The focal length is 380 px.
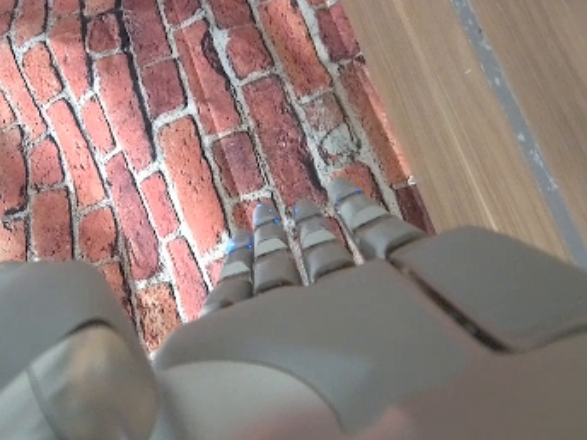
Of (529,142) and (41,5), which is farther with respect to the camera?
(41,5)

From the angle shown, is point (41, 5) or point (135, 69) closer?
point (135, 69)

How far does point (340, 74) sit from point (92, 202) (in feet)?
1.407

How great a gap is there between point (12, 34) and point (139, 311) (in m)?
0.512

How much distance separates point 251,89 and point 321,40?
12.7cm

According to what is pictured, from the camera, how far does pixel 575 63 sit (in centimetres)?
21.9

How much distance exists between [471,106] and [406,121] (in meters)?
0.156

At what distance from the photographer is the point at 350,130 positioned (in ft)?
1.793

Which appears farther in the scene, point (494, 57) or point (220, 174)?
point (220, 174)

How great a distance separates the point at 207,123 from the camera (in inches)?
20.63

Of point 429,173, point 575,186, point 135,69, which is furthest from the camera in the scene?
point 135,69

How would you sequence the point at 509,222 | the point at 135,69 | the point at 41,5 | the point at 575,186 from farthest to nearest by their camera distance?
the point at 41,5 > the point at 135,69 > the point at 509,222 > the point at 575,186

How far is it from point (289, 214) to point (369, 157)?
13.0cm

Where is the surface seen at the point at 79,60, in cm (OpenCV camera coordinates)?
(-34.7, -23.9, 54.8)

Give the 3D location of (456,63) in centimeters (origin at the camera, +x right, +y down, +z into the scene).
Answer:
(12.3, -11.4, 32.7)

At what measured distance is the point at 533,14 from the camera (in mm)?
231

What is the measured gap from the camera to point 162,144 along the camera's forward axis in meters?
0.517

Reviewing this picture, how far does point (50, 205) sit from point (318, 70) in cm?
46.9

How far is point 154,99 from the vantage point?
0.528 m

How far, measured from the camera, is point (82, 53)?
549 millimetres

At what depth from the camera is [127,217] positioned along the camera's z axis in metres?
0.563

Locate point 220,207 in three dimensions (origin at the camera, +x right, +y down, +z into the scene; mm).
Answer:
(-100, -16, 504)

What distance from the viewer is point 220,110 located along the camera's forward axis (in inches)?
20.84
